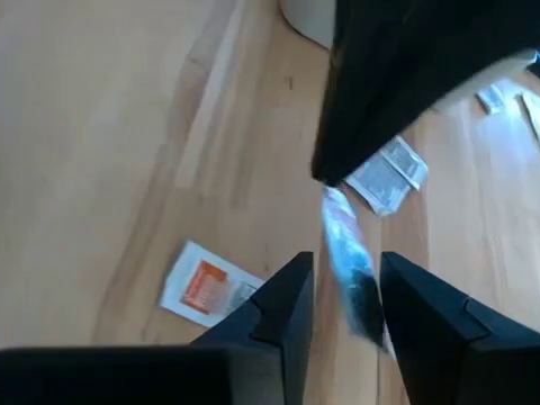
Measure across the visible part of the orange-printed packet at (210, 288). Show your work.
Physical size ≈ 3.0 cm
Endpoints: (193, 320), (225, 261)
Size in the image = √((225 − 193)² + (320 − 261)²) = 67 px
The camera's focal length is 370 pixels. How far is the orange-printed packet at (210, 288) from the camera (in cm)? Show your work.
Depth = focal length × physical size ÷ size in the image = 370 × 3.0 ÷ 67 = 16.6 cm
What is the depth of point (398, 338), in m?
0.088
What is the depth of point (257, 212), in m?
0.200
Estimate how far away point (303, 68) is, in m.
0.260
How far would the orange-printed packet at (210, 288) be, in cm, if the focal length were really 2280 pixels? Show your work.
Depth = focal length × physical size ÷ size in the image = 2280 × 3.0 ÷ 67 = 102.1 cm
